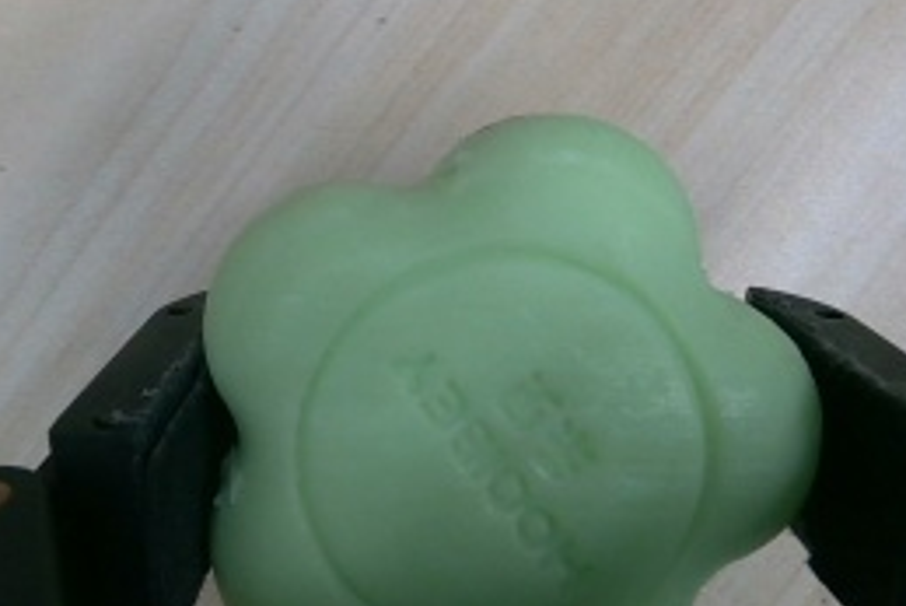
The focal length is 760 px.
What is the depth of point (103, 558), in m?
0.067
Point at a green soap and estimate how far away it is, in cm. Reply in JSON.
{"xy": [526, 415], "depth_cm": 6.9}
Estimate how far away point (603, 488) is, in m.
0.069
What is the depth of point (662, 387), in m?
0.069
